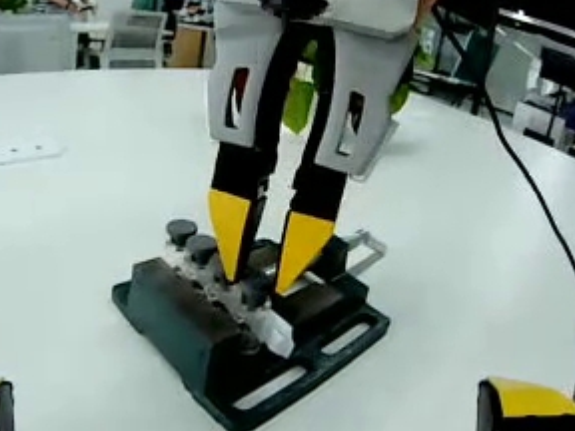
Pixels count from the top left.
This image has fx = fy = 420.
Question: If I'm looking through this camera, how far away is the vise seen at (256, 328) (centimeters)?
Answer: Looks like 21.2 centimeters.

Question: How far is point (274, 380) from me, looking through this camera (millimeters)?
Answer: Roughly 230 millimeters.

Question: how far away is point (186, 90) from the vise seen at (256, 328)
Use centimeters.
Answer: It comes to 84.0 centimeters.

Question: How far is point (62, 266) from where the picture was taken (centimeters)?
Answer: The camera is 28.1 centimeters from point (62, 266).

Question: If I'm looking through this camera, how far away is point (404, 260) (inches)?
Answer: Somewhere near 15.7 inches.

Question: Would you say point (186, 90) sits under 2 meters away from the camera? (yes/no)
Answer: Yes.

